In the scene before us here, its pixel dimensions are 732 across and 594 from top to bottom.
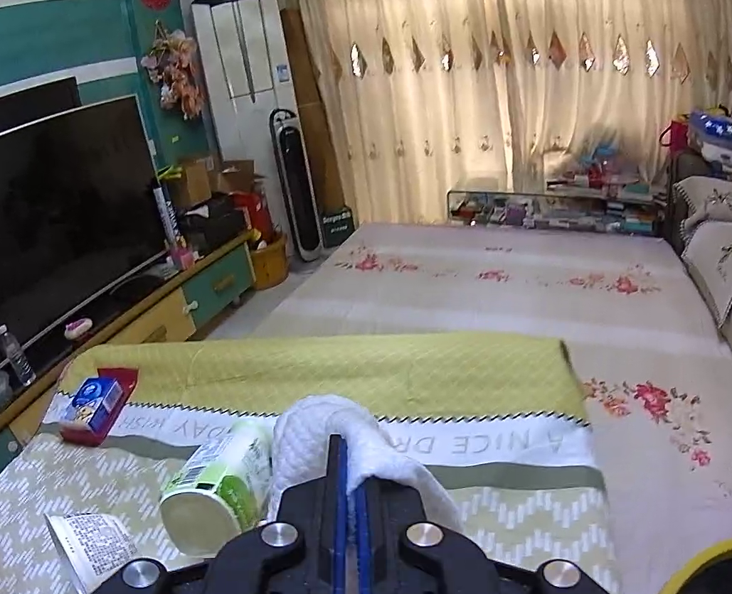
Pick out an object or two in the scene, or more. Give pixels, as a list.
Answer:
- crumpled white tissue [323, 438]

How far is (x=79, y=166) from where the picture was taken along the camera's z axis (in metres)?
1.588

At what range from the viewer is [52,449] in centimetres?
38.7

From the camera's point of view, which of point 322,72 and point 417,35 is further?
point 322,72

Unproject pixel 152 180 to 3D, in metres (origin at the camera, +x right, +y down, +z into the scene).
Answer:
(-1.065, -0.612, 1.974)

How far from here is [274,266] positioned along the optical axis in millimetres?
2451

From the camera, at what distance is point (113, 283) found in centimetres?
180.4

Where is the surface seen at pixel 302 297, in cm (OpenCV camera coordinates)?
(-27.6, 0.0, 190.3)

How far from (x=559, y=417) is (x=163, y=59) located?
265.5 cm

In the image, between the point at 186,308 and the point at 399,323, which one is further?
the point at 186,308

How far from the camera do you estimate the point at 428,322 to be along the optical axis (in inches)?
61.33

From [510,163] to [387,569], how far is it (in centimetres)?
292.1

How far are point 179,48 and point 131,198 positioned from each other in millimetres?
1016

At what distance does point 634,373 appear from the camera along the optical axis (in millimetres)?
1130

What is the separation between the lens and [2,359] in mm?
1206

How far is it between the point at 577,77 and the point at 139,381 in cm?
273.9

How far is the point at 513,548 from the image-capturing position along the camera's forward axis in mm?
251
